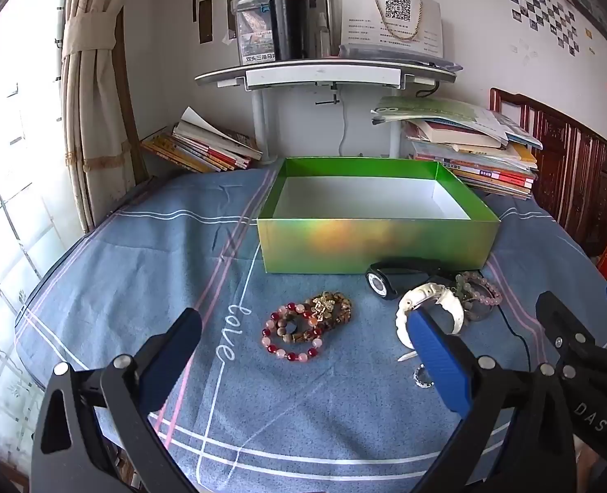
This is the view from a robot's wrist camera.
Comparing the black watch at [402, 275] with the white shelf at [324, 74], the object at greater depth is the white shelf.
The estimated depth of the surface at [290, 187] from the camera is 42 cm.
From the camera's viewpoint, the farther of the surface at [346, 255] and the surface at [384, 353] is the surface at [346, 255].
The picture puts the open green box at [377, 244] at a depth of 25 cm.
